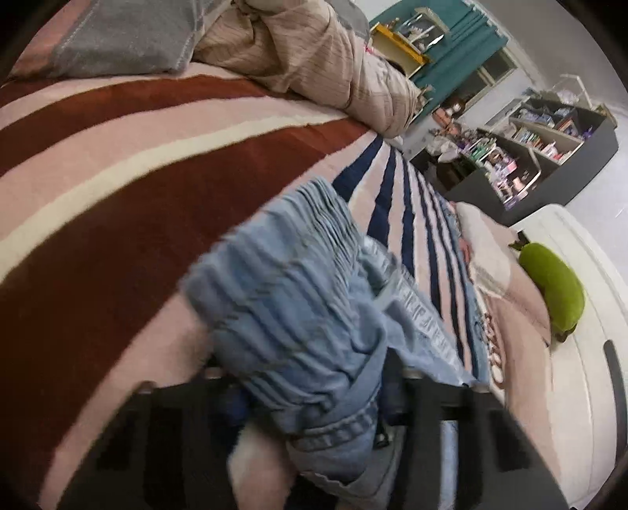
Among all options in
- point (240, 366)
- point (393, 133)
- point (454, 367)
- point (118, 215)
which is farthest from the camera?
point (393, 133)

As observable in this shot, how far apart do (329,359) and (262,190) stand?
0.523 ft

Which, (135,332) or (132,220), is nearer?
(135,332)

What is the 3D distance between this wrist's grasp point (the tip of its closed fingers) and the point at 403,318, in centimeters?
6.6

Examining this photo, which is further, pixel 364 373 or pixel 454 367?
pixel 454 367

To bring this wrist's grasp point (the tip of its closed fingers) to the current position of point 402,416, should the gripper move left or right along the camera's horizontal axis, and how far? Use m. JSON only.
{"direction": "right", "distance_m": 0.030}

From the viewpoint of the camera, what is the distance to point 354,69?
0.444 m

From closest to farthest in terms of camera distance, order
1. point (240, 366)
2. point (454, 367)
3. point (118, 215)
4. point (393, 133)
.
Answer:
1. point (240, 366)
2. point (118, 215)
3. point (454, 367)
4. point (393, 133)

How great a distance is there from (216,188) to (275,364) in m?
0.138

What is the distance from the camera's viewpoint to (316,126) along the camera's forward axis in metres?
0.404

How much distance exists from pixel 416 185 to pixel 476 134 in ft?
6.923

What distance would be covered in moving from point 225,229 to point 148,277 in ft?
0.205

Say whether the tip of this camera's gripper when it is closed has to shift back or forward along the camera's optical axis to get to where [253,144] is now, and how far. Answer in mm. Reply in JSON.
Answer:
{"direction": "forward", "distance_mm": 100}

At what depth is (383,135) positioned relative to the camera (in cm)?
83.2

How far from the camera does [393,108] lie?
0.658 m

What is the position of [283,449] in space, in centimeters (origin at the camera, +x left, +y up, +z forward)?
(1.5, -9.4, 9.5)

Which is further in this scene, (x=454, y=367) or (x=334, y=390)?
(x=454, y=367)

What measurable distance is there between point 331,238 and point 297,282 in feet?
0.109

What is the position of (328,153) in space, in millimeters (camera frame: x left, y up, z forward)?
(-25, 177, 354)

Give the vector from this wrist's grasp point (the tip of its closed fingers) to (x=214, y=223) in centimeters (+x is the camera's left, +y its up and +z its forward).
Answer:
(6.4, 6.2, 1.6)

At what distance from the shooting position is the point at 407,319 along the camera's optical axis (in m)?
0.155

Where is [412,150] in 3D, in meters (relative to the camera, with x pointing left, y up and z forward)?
(-1.121, 1.273, 2.310)

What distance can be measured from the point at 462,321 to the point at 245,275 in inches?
16.66

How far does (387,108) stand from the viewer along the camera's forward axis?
640 millimetres

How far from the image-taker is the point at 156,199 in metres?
0.123

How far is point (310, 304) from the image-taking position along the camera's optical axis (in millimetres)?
83

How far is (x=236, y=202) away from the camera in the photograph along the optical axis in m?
0.170
